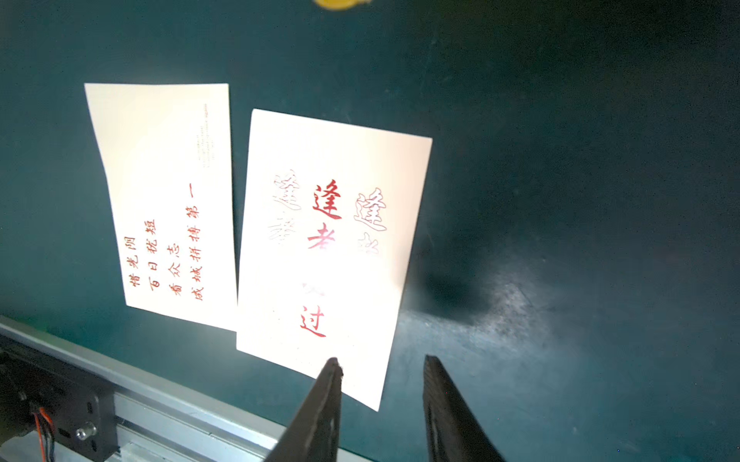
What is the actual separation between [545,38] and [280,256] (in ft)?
0.537

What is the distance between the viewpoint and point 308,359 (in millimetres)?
163

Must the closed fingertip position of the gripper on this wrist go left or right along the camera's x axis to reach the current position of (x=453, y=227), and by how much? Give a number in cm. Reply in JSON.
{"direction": "right", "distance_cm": 3.9}

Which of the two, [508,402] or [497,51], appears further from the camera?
[508,402]

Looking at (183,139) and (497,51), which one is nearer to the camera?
(497,51)

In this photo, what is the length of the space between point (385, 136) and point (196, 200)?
0.416ft

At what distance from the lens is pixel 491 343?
13.4 cm

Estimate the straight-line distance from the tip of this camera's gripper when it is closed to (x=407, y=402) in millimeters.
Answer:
74

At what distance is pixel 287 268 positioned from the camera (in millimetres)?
156

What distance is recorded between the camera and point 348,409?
6.36 inches

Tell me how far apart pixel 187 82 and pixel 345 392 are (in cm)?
19.8

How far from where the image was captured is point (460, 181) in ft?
0.412

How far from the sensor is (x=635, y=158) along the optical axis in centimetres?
10.8

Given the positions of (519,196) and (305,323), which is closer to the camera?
(519,196)

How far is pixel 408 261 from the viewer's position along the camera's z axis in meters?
0.138

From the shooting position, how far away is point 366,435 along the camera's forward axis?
161 millimetres

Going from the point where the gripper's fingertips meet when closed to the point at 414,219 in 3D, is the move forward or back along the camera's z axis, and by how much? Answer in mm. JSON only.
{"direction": "forward", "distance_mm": 38}

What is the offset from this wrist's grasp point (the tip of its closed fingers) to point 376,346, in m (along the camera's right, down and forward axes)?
(0.000, 0.014, 0.055)

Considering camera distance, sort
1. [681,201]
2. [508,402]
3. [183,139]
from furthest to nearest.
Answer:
1. [183,139]
2. [508,402]
3. [681,201]

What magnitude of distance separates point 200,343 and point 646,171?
26.7 centimetres

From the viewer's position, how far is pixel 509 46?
11.2 centimetres

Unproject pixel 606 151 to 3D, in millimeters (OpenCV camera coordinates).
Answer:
(98, -30, 110)

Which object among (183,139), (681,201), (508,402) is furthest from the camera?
(183,139)

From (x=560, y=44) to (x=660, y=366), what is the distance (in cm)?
14.1

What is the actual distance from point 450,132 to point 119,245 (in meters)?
0.236

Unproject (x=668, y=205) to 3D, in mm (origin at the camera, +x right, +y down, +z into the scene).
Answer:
(123, -8, 108)

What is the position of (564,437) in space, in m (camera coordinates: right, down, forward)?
(0.097, 0.101, 0.133)
